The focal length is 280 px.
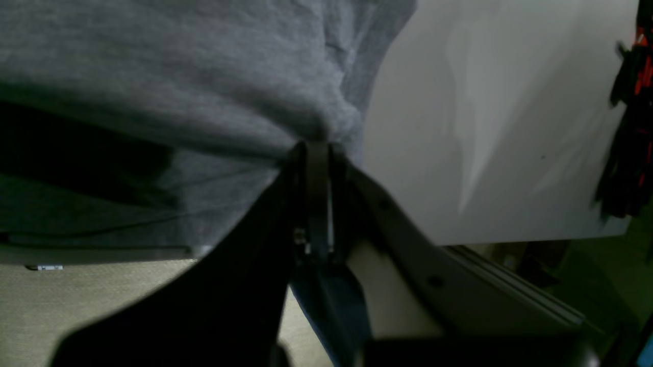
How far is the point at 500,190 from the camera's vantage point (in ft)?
1.14

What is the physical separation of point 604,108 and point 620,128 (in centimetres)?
7.8

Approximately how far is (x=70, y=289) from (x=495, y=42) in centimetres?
119.7

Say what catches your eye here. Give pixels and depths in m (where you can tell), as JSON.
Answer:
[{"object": "T-shirt", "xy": [179, 77]}, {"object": "bench", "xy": [484, 127], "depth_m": 0.294}]

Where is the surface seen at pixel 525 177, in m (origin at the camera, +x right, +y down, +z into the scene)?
(0.257, -0.009, 0.362)

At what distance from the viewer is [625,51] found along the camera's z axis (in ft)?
1.25

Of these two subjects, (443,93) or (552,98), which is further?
(552,98)

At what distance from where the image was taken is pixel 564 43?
0.31 metres

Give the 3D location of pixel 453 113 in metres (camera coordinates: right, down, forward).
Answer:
(0.120, -0.067, 0.266)

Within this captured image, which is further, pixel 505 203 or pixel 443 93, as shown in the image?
pixel 505 203

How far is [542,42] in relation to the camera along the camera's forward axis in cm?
29.5

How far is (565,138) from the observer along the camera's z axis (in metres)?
0.38

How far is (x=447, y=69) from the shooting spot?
0.24 metres

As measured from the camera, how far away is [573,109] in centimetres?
36.5

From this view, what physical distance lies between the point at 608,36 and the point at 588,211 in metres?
0.30

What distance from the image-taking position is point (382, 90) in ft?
0.72

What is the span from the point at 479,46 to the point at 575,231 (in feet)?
1.45

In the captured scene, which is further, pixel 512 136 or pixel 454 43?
pixel 512 136
